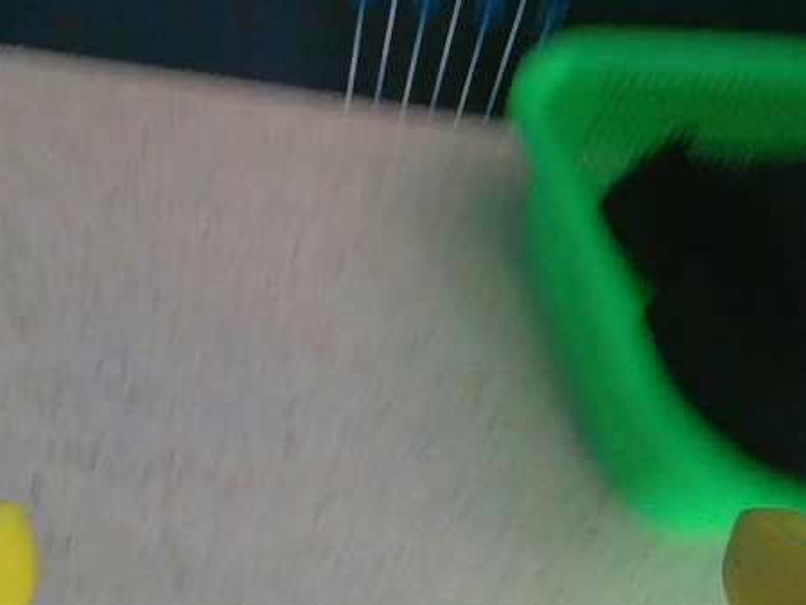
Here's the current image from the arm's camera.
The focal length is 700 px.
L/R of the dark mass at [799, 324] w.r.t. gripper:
right
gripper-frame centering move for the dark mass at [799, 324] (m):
0.17 right / 0.07 down
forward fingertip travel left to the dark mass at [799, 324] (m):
0.18
